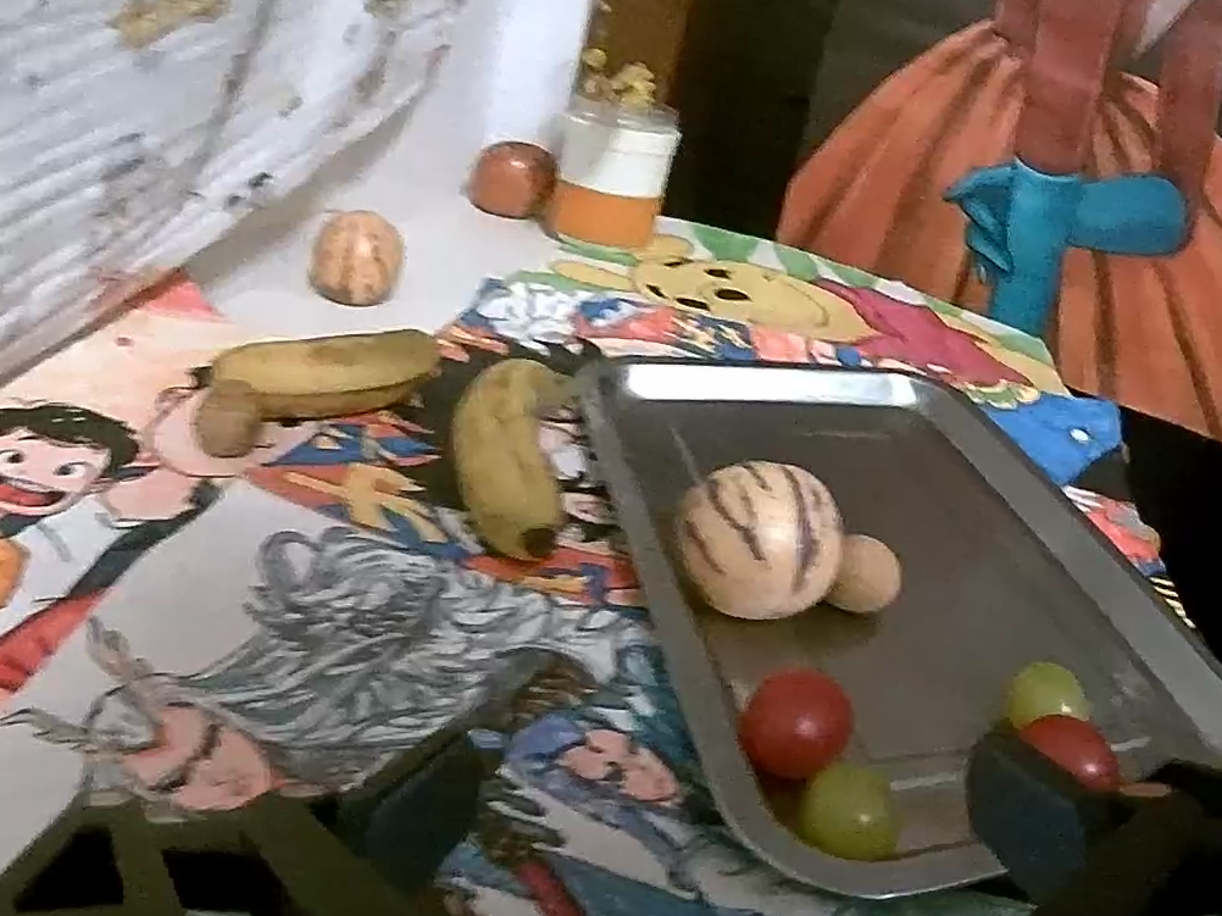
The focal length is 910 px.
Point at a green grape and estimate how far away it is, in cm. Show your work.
Location: (845, 809)
Endpoints: (795, 811), (892, 811)
Size in pixels = 892 - 795 = 97 px
Real size: about 2.4 cm
Distance from the camera = focal length * real size / size in pixels = 910 * 2.4 / 97 = 22.5 cm
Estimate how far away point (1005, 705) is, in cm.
27.2
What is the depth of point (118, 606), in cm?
21.6
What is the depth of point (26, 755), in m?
0.166
